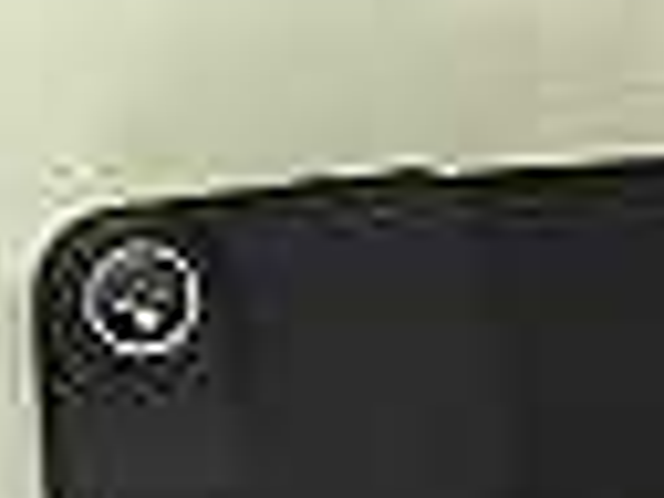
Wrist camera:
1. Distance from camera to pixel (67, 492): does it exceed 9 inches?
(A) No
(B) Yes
B
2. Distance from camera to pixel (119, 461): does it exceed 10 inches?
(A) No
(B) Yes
B
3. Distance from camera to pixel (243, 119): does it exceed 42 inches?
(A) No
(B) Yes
A
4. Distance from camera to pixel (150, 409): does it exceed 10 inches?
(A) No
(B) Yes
B
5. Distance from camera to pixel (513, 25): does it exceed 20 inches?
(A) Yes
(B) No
A
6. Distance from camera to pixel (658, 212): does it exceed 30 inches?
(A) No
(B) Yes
A
